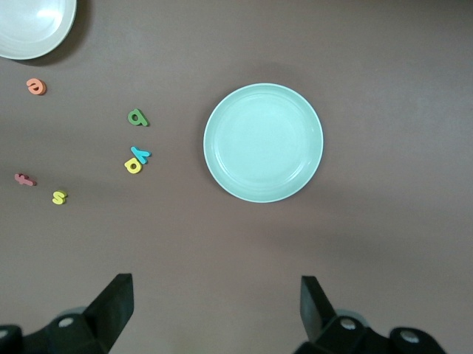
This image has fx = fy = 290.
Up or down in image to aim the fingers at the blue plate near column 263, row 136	up
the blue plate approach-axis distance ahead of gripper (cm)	33.9
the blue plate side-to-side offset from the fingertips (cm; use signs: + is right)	5.7
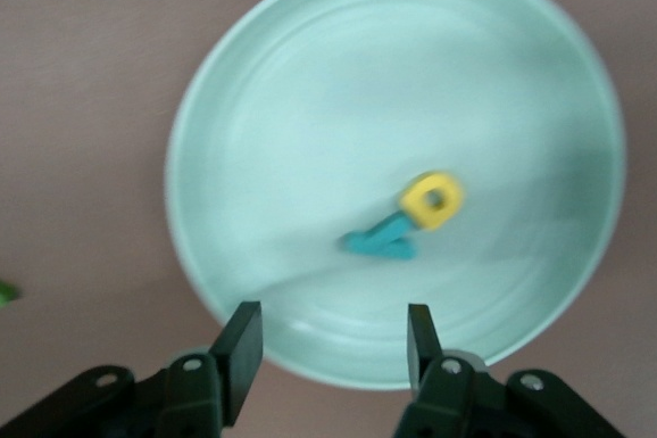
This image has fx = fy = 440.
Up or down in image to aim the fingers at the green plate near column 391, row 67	up
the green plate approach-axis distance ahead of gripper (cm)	4.6
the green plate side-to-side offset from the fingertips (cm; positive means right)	2.3
